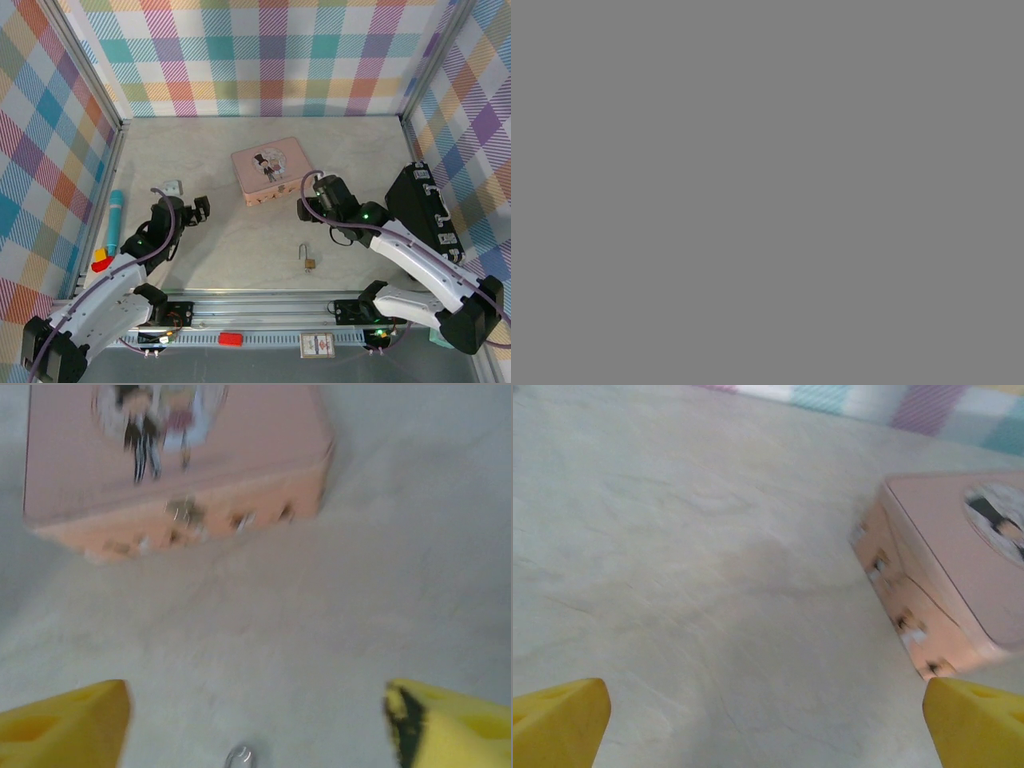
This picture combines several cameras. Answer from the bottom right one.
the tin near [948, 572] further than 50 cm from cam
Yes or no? No
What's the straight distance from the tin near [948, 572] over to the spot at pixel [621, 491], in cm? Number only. 32.6
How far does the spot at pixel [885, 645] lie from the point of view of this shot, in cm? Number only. 29.2
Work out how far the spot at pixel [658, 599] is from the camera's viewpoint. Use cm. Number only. 27.8
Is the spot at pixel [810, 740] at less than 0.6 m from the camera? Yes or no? Yes
